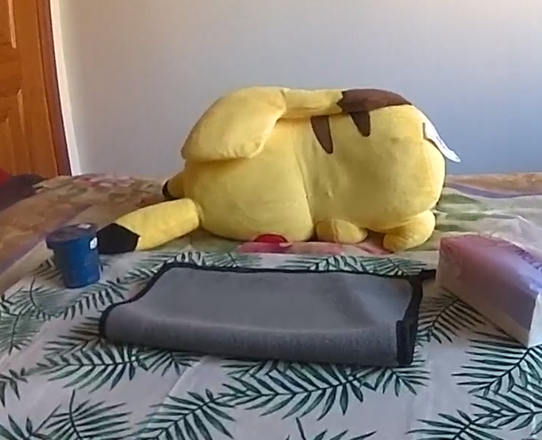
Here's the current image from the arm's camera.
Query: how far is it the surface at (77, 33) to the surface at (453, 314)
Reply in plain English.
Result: Approximately 1887 mm.
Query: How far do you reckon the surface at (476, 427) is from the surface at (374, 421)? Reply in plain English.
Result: About 74 mm, straight-line.
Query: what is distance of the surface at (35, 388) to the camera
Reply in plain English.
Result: Estimated at 427 mm.
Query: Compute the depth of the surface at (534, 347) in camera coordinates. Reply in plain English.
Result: That's 434 mm.
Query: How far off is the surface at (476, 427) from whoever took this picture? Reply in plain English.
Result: It's 346 mm away.
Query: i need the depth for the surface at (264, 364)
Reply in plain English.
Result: I'd say 452 mm.
